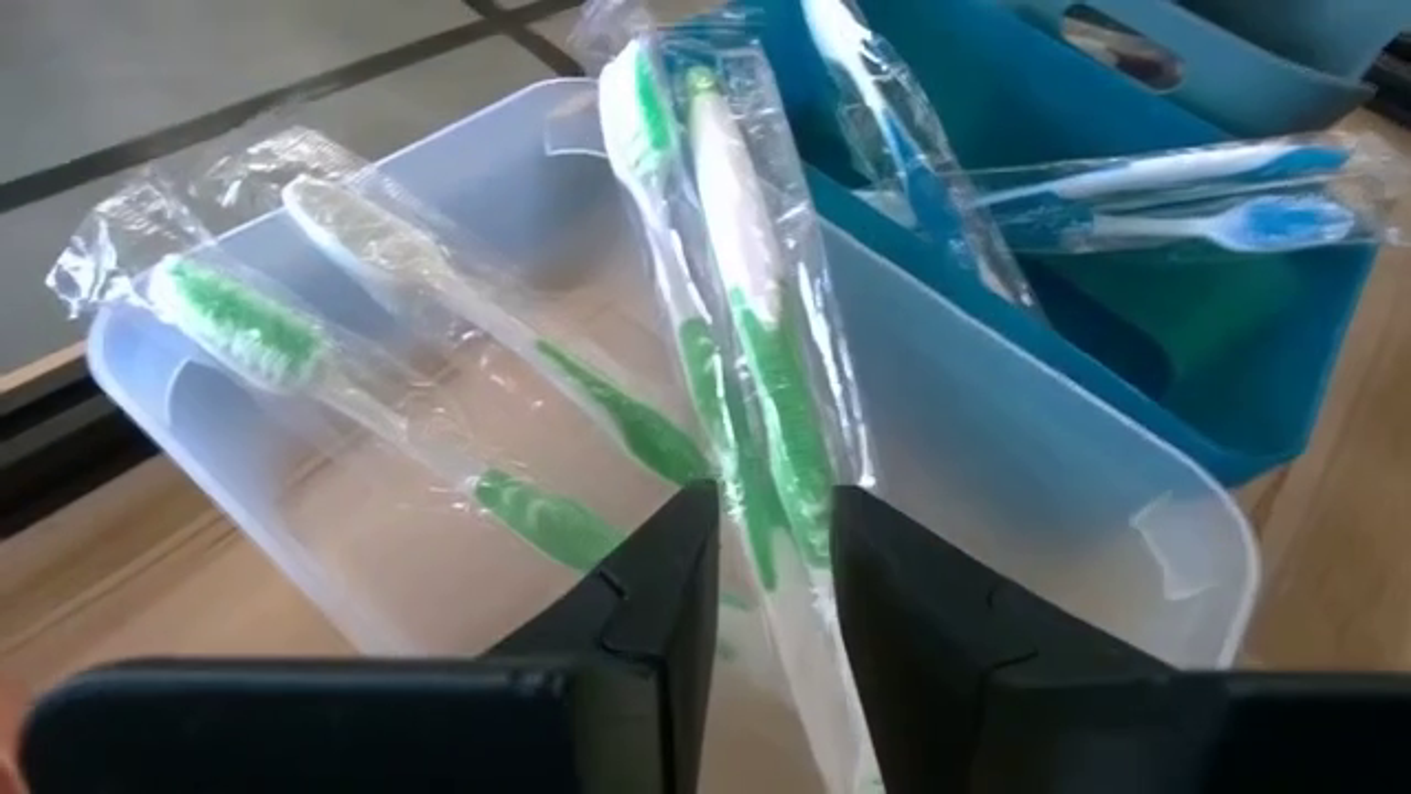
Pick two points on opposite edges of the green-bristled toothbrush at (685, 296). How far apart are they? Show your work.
True span: about 12.2 cm
Edges: (618, 56), (767, 589)
Span in pixels = sqrt((767 - 618)^2 + (589 - 56)^2) = 553 px
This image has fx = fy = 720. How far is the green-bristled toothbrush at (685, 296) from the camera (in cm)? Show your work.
Depth = focal length * true span / span in pixels = 720 * 12.2 / 553 = 15.9 cm
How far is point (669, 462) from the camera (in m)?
0.151
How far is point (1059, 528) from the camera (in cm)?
16.8
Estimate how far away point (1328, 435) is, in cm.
24.7
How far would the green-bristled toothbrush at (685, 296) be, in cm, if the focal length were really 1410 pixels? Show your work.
Depth = focal length * true span / span in pixels = 1410 * 12.2 / 553 = 31.1 cm
